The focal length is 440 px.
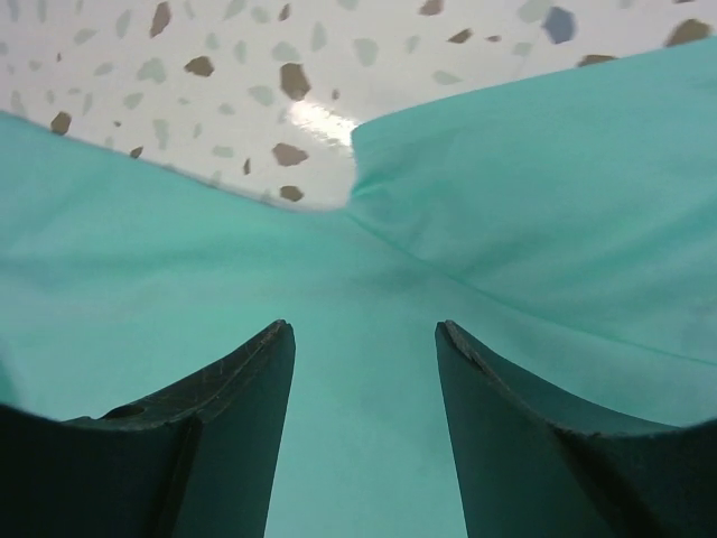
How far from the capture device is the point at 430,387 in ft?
0.742

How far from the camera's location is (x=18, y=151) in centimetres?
30.4

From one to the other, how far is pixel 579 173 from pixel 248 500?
181 millimetres

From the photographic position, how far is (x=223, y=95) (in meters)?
0.247

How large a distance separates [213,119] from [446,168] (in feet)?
0.450

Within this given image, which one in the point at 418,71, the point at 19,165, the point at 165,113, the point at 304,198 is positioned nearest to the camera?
the point at 418,71

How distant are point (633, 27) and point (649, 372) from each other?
0.147 meters

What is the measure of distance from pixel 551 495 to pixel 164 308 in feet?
0.872

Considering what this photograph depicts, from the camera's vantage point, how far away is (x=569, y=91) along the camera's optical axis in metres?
0.191

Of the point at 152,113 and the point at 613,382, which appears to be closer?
the point at 613,382

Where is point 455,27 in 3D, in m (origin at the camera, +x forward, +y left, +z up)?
(0.203, -0.041, 0.116)

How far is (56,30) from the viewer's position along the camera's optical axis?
0.281 m

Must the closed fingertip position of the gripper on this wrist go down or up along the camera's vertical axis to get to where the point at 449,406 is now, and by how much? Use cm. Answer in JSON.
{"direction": "down", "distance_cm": 1.9}

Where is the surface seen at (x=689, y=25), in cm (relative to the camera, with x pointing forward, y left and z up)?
(17.5, -12.9, 10.0)

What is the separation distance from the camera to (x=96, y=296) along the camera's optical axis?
294 millimetres

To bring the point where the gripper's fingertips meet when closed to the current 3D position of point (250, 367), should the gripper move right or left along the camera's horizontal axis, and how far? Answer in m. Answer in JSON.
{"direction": "left", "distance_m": 0.025}

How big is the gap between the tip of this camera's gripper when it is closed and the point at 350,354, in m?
0.093

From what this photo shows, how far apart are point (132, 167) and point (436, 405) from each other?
0.231 meters

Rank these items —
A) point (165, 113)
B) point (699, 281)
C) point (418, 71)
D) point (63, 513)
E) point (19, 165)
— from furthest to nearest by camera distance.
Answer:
point (19, 165) > point (165, 113) > point (418, 71) > point (699, 281) > point (63, 513)

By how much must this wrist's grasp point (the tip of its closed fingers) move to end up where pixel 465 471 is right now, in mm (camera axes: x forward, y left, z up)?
(-42, -25, -30)

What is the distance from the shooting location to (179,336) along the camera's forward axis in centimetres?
27.5

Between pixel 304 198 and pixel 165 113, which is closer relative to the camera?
pixel 304 198

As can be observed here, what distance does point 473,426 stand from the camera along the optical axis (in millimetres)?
98

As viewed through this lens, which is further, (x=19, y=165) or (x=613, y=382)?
(x=19, y=165)

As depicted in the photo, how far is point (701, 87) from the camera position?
0.577 feet

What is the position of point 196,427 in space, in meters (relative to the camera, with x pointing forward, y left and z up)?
(0.066, 0.026, -0.023)

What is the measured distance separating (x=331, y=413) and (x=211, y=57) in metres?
0.211
